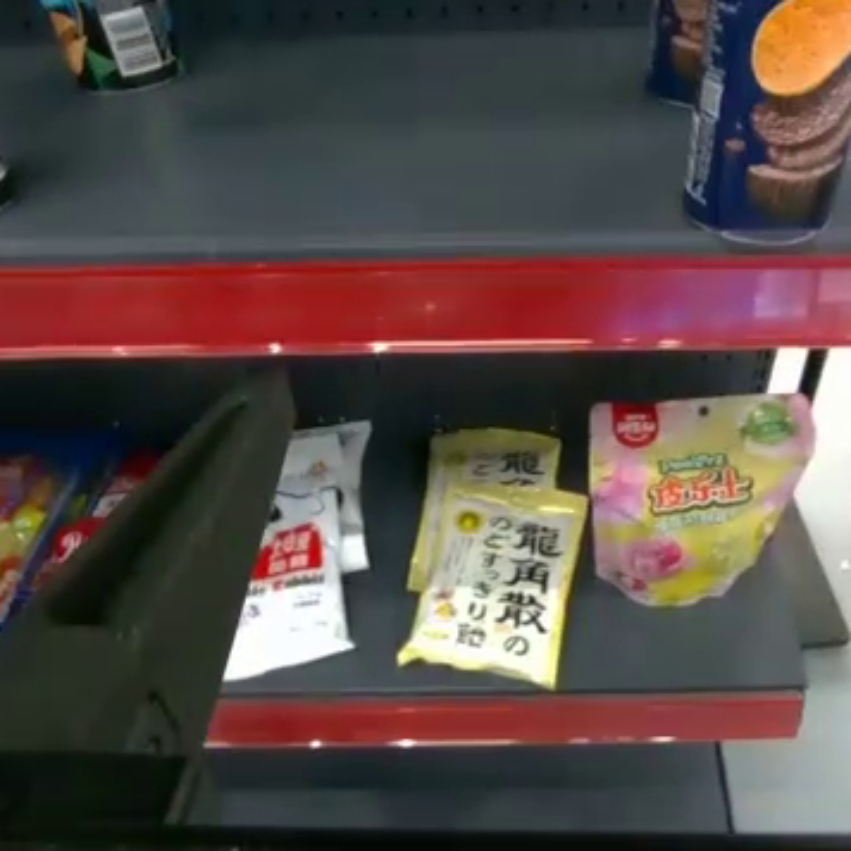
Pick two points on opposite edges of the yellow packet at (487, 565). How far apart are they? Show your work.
True size ≈ 12.0 cm
Edge pixels: (438, 557), (572, 581)
Apparent size = sqrt((572 - 438)^2 + (581 - 557)^2) = 136 px
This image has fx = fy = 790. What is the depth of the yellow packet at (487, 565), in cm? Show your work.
Depth = focal length * true size / apparent size = 790 * 12.0 / 136 = 69.7 cm
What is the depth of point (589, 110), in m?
0.441
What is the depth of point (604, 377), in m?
0.791
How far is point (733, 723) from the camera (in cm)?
65.0
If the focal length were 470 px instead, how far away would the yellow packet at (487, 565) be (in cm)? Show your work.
Depth = focal length * true size / apparent size = 470 * 12.0 / 136 = 41.5 cm
